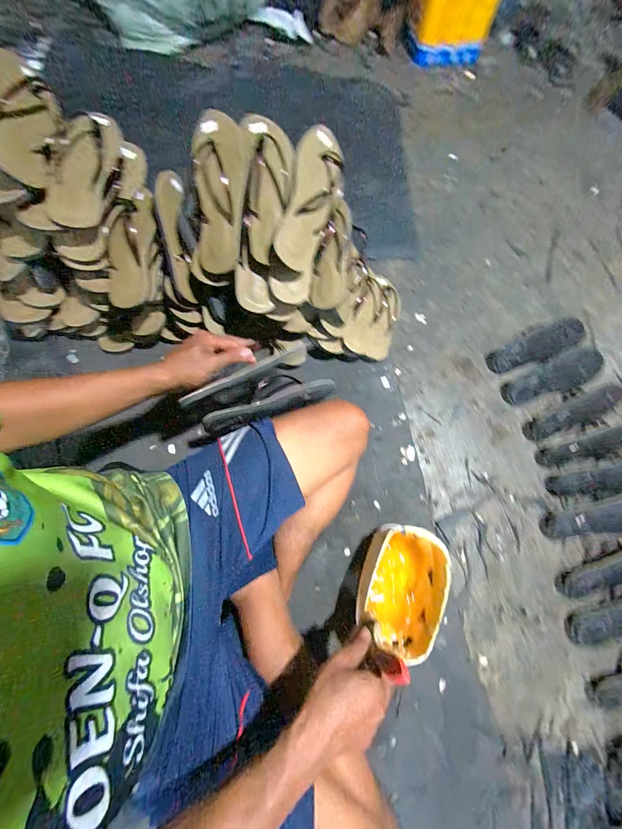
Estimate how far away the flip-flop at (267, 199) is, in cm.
51.6
